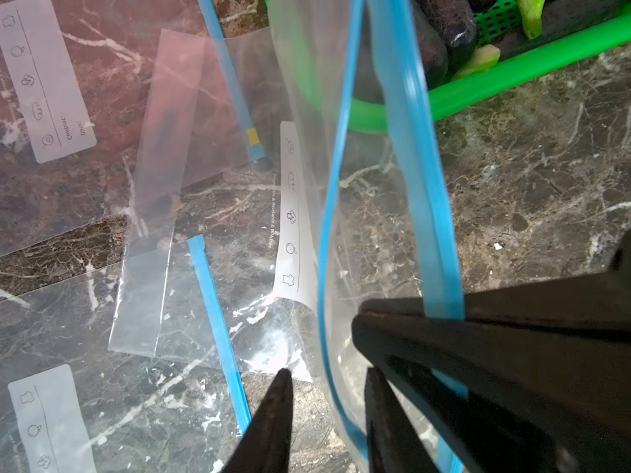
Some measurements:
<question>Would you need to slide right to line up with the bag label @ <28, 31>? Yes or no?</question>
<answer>No.</answer>
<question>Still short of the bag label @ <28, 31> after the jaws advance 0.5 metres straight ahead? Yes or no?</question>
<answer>No.</answer>
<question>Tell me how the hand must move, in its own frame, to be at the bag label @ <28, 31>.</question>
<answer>Left: 0.269 metres / up: 0.114 metres / forward: 0.240 metres.</answer>
